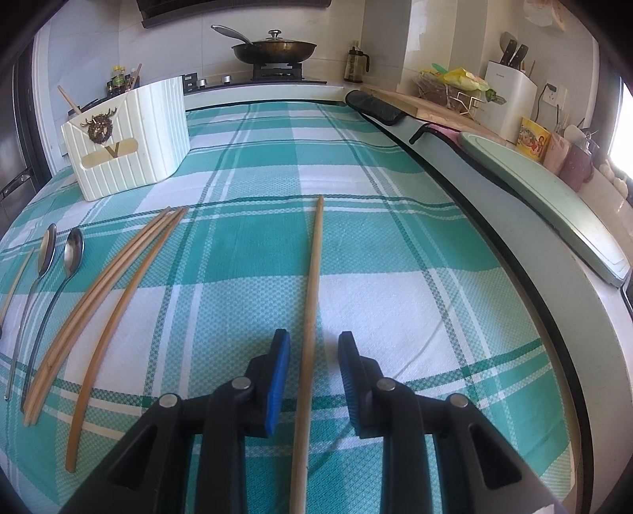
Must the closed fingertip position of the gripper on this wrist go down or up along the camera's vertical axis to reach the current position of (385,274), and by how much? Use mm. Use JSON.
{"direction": "up", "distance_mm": 36}

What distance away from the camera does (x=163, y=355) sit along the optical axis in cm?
11.3

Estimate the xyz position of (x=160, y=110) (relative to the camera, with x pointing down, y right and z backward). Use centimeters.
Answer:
(-18.3, -16.9, -18.5)

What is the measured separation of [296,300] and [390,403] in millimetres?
88

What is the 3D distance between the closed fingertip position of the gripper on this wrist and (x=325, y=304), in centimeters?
2.4

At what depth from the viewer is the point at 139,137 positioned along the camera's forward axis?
18.8 centimetres

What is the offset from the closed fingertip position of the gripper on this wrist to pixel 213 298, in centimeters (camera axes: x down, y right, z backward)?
(-2.1, -6.2, -1.2)

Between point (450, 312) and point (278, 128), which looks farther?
point (278, 128)

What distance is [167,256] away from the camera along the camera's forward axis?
0.530ft

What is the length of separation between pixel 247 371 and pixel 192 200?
0.191 metres

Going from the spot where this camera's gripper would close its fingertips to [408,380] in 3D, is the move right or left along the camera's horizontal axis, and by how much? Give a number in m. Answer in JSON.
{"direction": "right", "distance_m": 0.050}

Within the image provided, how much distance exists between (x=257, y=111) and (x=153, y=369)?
1.876 feet

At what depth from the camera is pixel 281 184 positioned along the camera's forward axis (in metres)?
0.234

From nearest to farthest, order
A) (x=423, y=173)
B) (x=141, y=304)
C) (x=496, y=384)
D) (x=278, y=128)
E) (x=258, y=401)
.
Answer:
(x=258, y=401) → (x=496, y=384) → (x=141, y=304) → (x=423, y=173) → (x=278, y=128)

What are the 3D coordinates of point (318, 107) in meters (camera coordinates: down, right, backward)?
(-0.440, 0.017, -0.534)

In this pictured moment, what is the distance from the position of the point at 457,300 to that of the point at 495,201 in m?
0.118

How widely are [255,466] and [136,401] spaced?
7.2cm

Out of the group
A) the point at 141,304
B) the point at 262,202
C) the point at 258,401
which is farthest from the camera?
the point at 262,202

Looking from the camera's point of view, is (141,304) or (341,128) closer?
(141,304)

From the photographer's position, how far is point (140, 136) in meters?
0.187

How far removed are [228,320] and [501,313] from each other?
0.191 meters

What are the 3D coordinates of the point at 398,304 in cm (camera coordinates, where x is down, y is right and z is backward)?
(1.9, 5.4, -14.5)

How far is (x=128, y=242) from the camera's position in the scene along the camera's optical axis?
0.165 m

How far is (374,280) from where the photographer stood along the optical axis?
15.7 centimetres

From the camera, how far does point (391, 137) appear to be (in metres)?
0.371

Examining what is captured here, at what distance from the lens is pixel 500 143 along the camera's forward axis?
28.9 centimetres

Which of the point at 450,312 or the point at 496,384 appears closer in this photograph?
the point at 496,384
